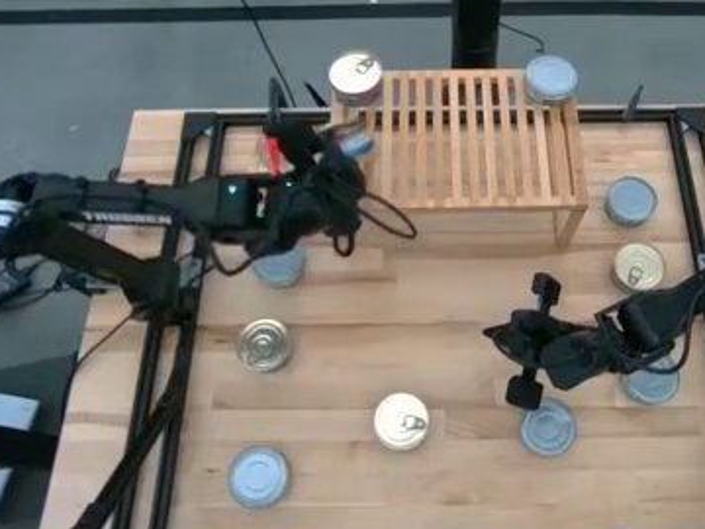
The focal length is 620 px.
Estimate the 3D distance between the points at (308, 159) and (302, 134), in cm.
5.2
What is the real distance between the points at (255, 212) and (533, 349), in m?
0.383
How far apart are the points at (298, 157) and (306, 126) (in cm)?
4.8
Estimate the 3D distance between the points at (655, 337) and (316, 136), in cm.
48.6
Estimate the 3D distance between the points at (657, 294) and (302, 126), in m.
0.479
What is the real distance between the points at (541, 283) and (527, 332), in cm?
9.4
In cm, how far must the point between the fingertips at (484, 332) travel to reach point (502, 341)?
4.4
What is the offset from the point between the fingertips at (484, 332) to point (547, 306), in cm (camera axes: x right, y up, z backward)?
8.5, 4.5, 4.5
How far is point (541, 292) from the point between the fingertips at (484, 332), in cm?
11.5
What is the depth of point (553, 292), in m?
0.877
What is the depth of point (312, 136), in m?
0.794
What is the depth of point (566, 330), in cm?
81.7
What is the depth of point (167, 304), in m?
0.915
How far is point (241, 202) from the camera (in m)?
0.699
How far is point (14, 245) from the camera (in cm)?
67.2
